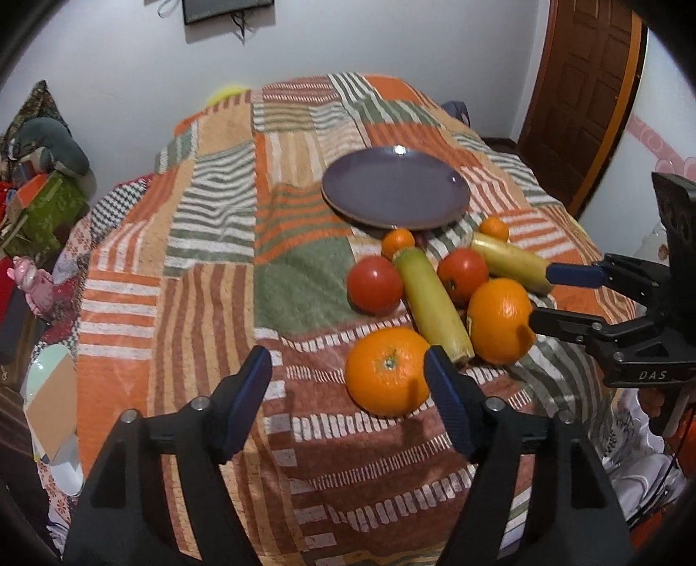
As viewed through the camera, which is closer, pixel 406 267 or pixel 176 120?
pixel 406 267

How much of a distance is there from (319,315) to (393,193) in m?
0.195

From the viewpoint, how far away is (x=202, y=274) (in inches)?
9.52

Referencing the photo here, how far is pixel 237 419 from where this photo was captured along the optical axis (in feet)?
0.238

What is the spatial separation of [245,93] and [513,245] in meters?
0.612

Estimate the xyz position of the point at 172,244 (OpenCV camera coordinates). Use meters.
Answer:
(-0.207, -0.042, 0.263)

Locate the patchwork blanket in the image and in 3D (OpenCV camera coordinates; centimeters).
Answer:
(209, 243), at (-16.2, -4.3, 27.6)

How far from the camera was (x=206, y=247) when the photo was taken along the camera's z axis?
273 millimetres

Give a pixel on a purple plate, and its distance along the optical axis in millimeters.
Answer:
(396, 193), 330 millimeters

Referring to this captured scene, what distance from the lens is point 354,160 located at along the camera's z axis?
0.360 meters

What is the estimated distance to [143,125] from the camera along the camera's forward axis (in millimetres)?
840

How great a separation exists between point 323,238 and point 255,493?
9.41 inches

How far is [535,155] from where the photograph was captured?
1.583 m

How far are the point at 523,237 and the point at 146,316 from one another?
1.467 ft

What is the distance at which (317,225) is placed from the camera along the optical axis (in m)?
0.286

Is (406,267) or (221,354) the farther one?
(406,267)

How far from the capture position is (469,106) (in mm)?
1430

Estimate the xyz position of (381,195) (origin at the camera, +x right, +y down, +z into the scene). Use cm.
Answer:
(4.1, -10.8, 32.8)

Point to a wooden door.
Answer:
(583, 87)

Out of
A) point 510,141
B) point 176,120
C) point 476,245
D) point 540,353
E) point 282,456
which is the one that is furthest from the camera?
point 510,141
